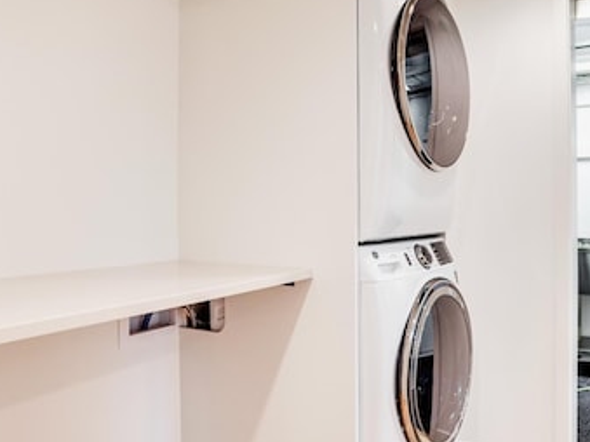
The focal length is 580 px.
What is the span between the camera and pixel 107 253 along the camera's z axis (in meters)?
1.91

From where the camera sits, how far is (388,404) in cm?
178

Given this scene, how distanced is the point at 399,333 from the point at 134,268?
864 millimetres

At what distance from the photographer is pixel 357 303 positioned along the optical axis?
173cm

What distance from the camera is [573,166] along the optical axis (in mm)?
2158

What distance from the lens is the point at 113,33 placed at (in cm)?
192

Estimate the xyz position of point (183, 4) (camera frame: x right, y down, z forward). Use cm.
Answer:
(-39, -78, 211)

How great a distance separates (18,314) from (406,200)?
1173 mm

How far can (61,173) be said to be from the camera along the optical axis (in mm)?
1788

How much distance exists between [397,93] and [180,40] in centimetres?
85

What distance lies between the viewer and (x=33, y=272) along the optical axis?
1722 millimetres

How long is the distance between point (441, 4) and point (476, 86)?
18.1 inches

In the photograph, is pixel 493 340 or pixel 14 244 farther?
pixel 493 340

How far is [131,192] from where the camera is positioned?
199 centimetres

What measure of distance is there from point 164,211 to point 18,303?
882 millimetres

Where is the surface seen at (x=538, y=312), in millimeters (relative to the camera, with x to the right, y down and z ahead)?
(976, 365, 2237)

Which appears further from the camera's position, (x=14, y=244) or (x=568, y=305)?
(x=568, y=305)

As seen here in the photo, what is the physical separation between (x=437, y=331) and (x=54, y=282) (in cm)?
129

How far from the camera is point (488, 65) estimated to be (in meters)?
2.33

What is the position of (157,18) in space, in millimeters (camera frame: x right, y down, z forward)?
(-472, -707, 2049)
